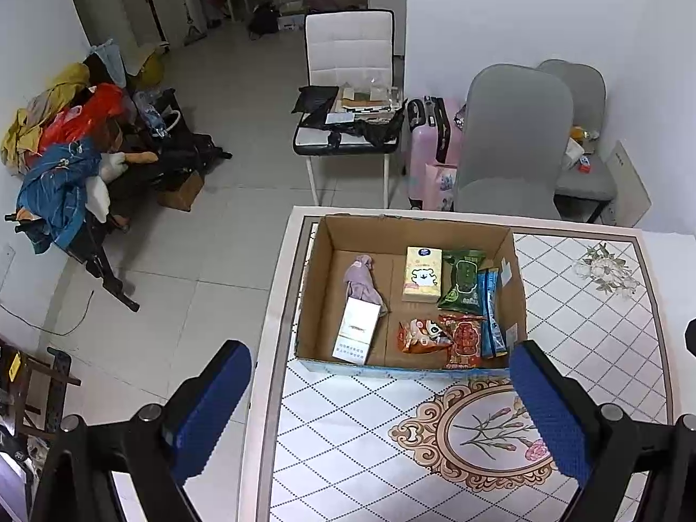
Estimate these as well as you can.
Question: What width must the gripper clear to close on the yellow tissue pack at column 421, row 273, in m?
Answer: Something like 0.064 meters.

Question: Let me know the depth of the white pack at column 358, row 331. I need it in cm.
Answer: 51.6 centimeters.

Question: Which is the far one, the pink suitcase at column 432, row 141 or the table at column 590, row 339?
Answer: The pink suitcase is the more distant one.

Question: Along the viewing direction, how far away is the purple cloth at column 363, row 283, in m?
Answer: Roughly 0.554 meters from the viewpoint.

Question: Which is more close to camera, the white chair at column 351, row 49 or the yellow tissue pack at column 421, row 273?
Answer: The yellow tissue pack sits closer.

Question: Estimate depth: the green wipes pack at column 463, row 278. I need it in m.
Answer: Close to 0.551 meters.

